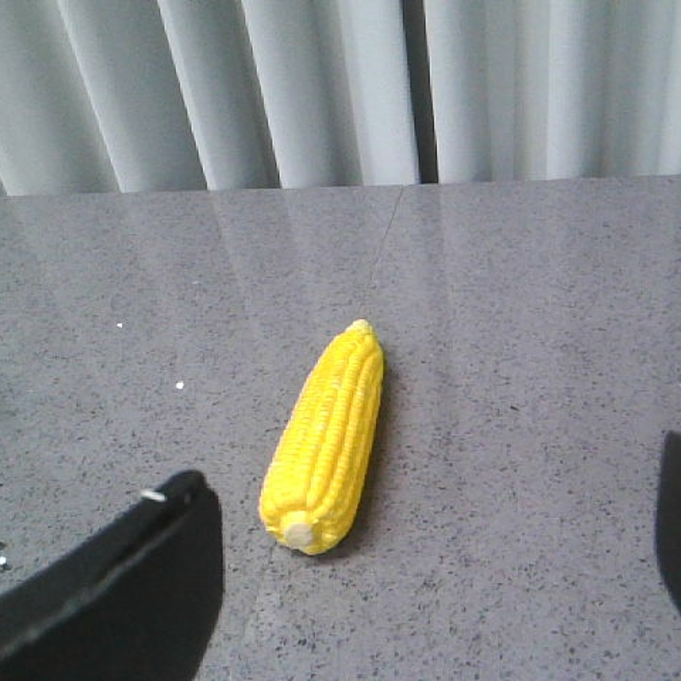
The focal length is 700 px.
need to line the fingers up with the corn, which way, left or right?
The corn? left.
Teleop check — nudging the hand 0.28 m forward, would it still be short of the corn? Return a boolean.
False
